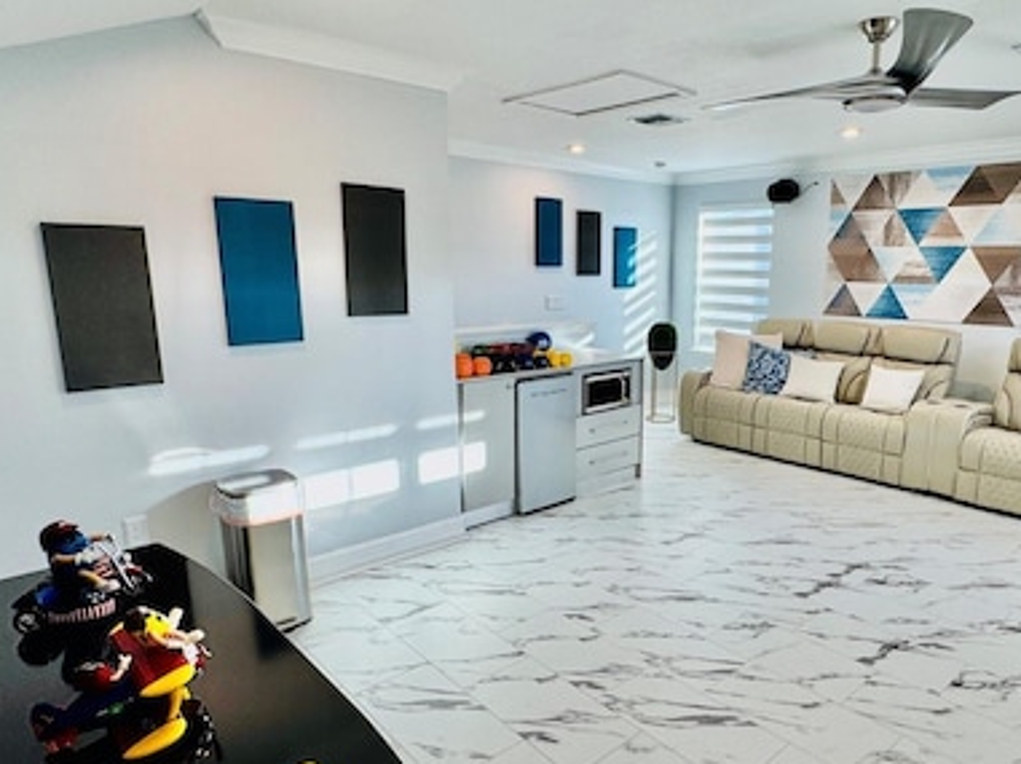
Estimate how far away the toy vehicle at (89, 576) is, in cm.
139.5
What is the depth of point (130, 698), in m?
1.074
